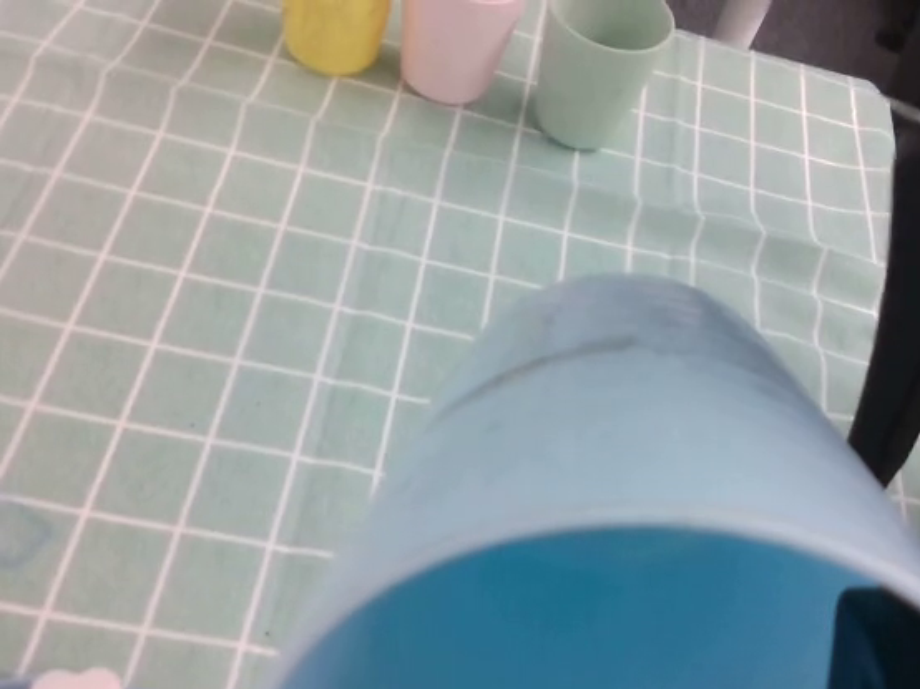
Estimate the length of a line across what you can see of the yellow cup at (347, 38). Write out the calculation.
Real size: about 5.9 cm
Edges: (284, 38), (382, 38)
Size in the image = 382 - 284 = 98 px
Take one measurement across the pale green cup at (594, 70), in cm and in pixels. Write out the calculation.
Real size: about 6.6 cm
Edges: (540, 62), (646, 79)
Size in the image = sqrt((646 - 540)^2 + (79 - 62)^2) = 107 px
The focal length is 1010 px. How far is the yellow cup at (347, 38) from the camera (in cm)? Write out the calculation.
Depth = focal length * real size / size in the image = 1010 * 5.9 / 98 = 60.8 cm
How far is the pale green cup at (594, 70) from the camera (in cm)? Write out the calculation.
Depth = focal length * real size / size in the image = 1010 * 6.6 / 107 = 62.3 cm
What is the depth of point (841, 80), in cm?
78.0
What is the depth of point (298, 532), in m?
0.454
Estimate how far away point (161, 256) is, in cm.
52.4
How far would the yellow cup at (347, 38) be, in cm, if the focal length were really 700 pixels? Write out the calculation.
Depth = focal length * real size / size in the image = 700 * 5.9 / 98 = 42.1 cm
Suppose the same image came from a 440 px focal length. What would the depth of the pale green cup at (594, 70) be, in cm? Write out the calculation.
Depth = focal length * real size / size in the image = 440 * 6.6 / 107 = 27.1 cm
